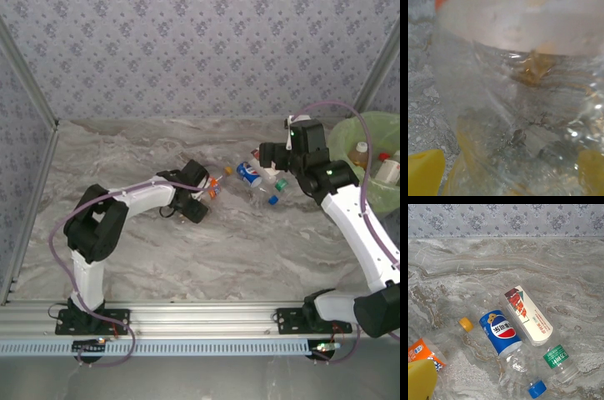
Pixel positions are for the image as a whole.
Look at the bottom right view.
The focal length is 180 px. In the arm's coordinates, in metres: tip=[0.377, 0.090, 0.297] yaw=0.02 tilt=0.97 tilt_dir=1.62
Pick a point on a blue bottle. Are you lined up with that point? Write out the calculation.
Blue bottle: pixel (500, 333)
Going straight down, the gripper lands at: (530, 391)
Offset right in the image ≈ -0.051 m
Offset up in the image ≈ 0.094 m
Image right, in the arm's axes = (cos(yaw), sin(yaw)) = (cos(0.02), sin(0.02)) = (1.000, 0.020)
Image up, in the arm's axes = (-sin(yaw), cos(yaw)) = (-0.020, 1.000)
Move = offset right × image right + offset up × image up = -0.051 × (1.000, 0.020) + 0.094 × (-0.020, 1.000) = (-0.053, 0.093) m
Target = tip + move = (0.377, 0.090) + (-0.053, 0.093) = (0.324, 0.183) m
Length of the move = √((-0.053)² + 0.093²) = 0.107 m
Lined up (within 0.02 m)? 0.107 ≥ 0.02, so no
